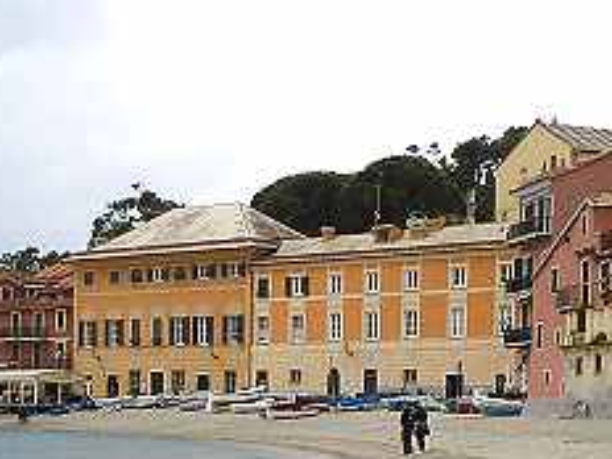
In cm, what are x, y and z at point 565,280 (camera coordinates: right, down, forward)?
(948, 189, 7277)

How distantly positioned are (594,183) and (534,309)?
6266mm

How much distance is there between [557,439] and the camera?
51269 mm

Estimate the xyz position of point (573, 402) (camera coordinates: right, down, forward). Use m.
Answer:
(8.76, 5.70, 65.26)

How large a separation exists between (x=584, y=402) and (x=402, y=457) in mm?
9893

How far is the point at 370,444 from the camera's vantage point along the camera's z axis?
219 feet

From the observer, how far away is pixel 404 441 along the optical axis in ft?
187

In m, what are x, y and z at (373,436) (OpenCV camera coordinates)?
(2.42, 7.54, 71.32)

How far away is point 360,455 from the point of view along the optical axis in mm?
60442

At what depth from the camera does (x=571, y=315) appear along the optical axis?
2645 inches

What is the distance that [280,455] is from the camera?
213 feet

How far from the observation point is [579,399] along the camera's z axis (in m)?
64.6

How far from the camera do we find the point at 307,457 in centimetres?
6160

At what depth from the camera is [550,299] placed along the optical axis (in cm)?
7537
